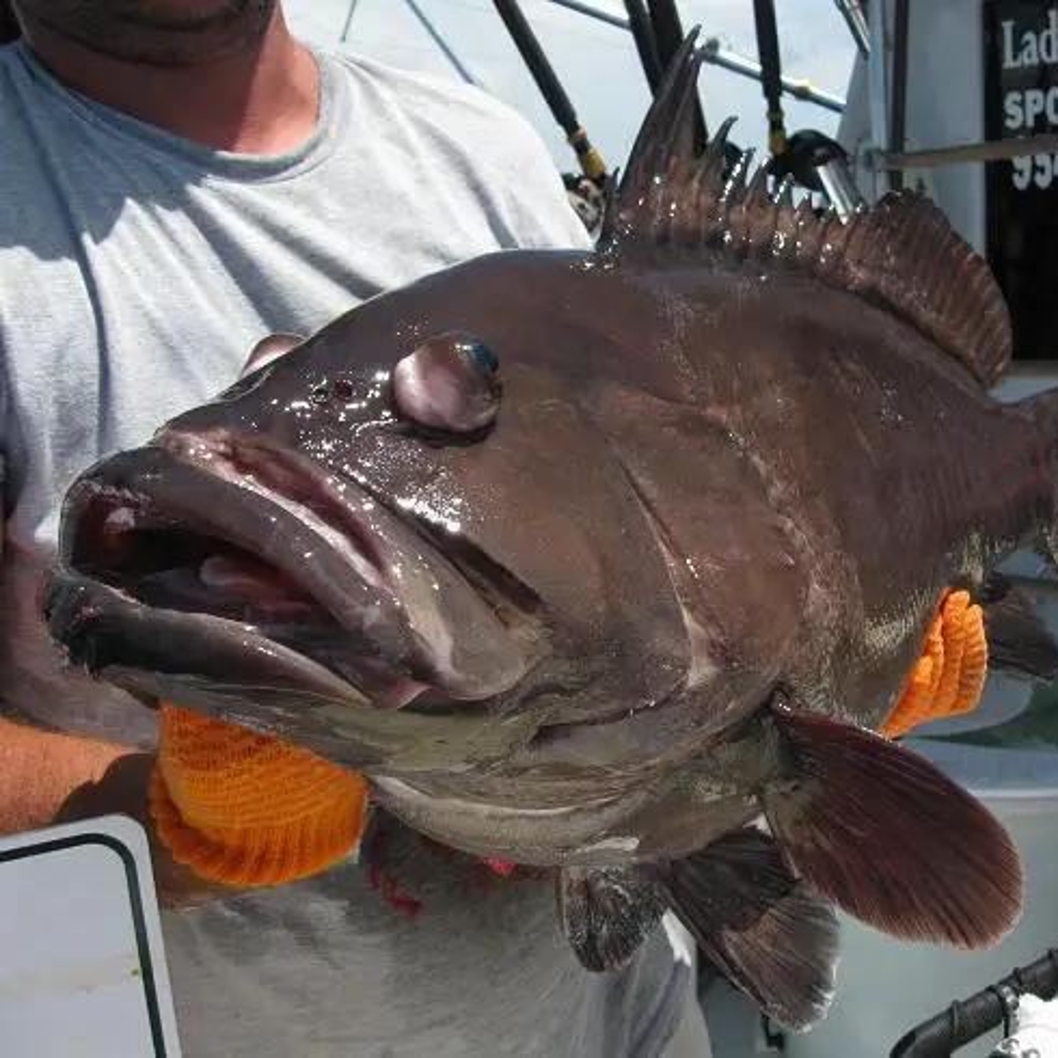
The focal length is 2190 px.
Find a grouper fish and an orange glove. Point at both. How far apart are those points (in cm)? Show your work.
Grouper fish: at (620, 562), depth ~ 103.6 cm
Orange glove: at (249, 804), depth ~ 115.2 cm
Gap in the image plane ~ 23.7 cm
Depth gap = 115.2 - 103.6 = 11.6 cm
Straight-line distance = sqrt(gap in the image plane**2 + depth gap**2) = sqrt(23.7**2 + 11.6**2) = 26.4 cm
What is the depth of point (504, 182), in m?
1.425
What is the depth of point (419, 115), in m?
1.415
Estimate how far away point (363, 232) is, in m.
1.337
